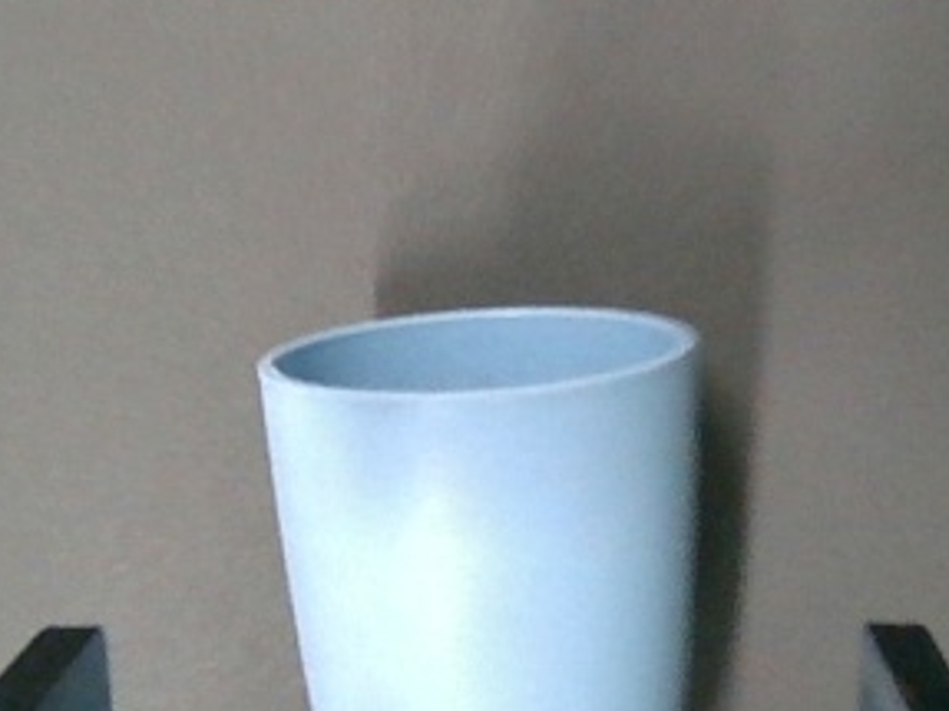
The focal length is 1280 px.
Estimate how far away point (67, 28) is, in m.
0.281
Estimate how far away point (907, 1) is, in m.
0.268
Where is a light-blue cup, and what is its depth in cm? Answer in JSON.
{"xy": [481, 464], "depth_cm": 20.4}
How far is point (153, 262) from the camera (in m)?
0.279
